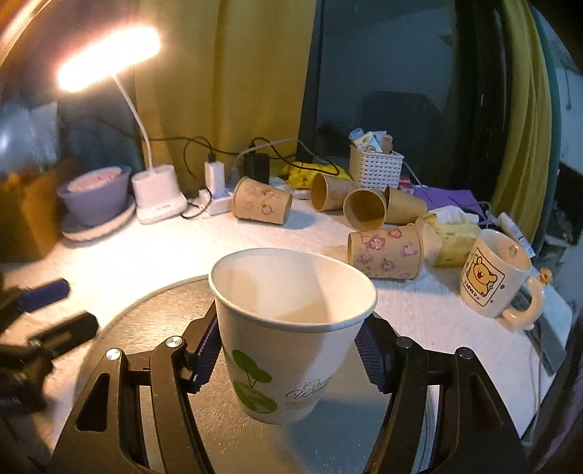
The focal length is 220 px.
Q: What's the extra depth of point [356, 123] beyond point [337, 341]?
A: ~52.9 centimeters
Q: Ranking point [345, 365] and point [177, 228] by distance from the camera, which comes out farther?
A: point [177, 228]
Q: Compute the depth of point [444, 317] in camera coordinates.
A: ~20.5 centimeters
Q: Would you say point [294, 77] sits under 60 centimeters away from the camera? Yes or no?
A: yes
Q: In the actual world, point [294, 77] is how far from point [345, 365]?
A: ~45.3 centimeters
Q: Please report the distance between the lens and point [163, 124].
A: ~33.8 centimeters
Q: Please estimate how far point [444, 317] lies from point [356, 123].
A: ~59.5 centimeters
